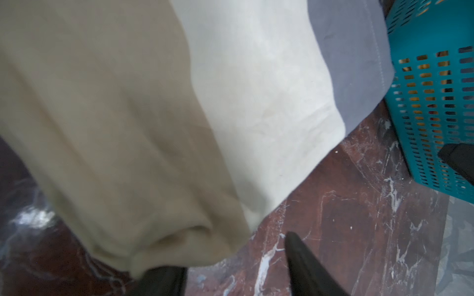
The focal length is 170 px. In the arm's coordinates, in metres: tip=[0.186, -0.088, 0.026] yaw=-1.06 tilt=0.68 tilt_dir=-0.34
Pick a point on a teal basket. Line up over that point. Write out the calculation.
Teal basket: pixel (430, 96)
Going straight down, the gripper lands at: (220, 225)
Gap right in the image ≈ 0.235 m
Gap up in the image ≈ 0.100 m
Image right, in the arm's axes = (cos(yaw), sin(yaw)) = (cos(-1.06), sin(-1.06)) = (0.489, -0.872)
Image up, in the arm's axes = (-sin(yaw), cos(yaw)) = (0.872, 0.489)
Move = gap right · image right + gap up · image up = 0.235 · (0.489, -0.872) + 0.100 · (0.872, 0.489) = (0.202, -0.156) m
New position = tip + move = (0.186, -0.088) + (0.202, -0.156) = (0.388, -0.244) m
Distance to move = √(0.202² + (-0.156)²) = 0.255 m
Lined up already (within 0.02 m)? 0.255 ≥ 0.02, so no
